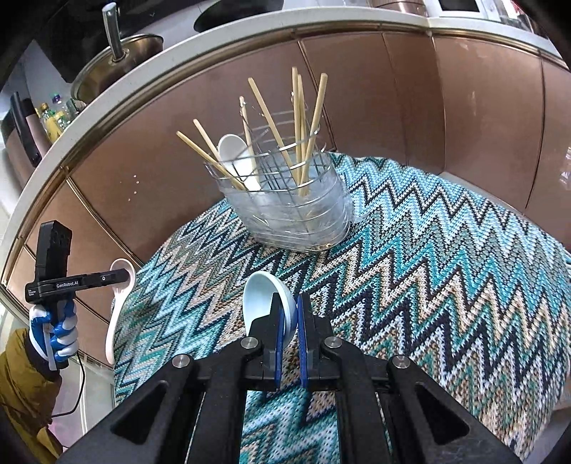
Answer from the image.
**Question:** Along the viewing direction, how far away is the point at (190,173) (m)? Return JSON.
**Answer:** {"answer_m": 0.402}

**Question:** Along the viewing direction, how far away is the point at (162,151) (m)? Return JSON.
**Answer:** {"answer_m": 0.350}

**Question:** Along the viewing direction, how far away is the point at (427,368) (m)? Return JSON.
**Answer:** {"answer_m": 0.129}

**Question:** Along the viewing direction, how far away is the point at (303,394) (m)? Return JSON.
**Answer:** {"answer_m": 0.152}

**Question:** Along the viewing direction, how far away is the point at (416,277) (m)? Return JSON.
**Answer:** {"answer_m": 0.189}

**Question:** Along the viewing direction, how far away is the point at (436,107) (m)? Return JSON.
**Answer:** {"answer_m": 0.594}

